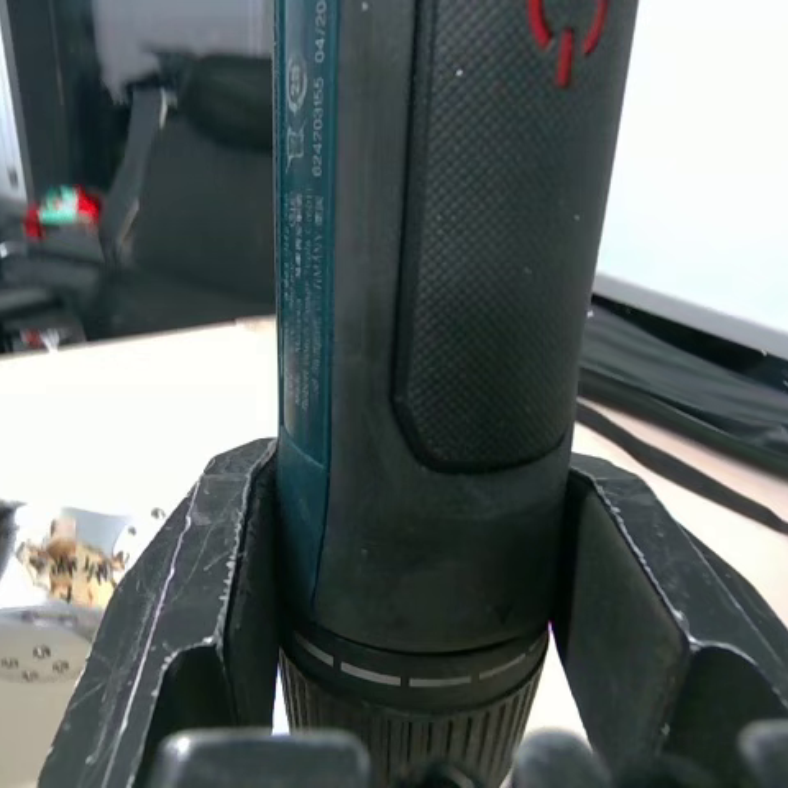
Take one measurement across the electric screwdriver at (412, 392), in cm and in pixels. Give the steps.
Real size ≈ 3.2 cm
Edges: (281, 392), (575, 392)
Size in pixels = 575 - 281 = 294 px
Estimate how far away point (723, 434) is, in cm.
55.9
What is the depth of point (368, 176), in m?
0.060
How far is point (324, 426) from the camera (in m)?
0.067
